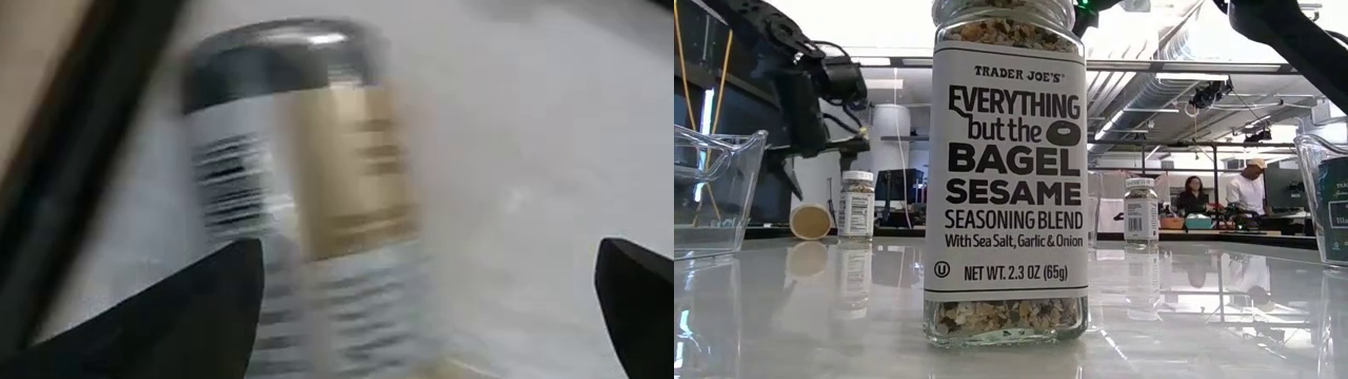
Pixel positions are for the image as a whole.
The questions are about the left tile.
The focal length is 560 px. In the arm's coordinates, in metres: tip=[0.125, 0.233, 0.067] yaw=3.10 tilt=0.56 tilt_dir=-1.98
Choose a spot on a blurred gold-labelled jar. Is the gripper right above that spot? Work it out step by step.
Blurred gold-labelled jar: at (325, 215)
Spot straight below the gripper: (412, 266)
Offset right in the picture ≈ -0.020 m
Offset up in the picture ≈ 0.010 m
Picture right, in the arm's axes = (cos(yaw), sin(yaw)) = (cos(3.10), sin(3.10)) = (-0.999, 0.042)
Picture up, in the arm's axes = (-sin(yaw), cos(yaw)) = (-0.042, -0.999)
Move = offset right × picture right + offset up × picture up = -0.020 × (-0.999, 0.042) + 0.010 × (-0.042, -0.999) = (0.020, -0.011) m
New position = tip + move = (0.125, 0.233) + (0.020, -0.011) = (0.145, 0.222) m
Length of the move = √(0.020² + (-0.011)²) = 0.023 m
Lined up (within 0.02 m)? 0.023 ≥ 0.02, so no
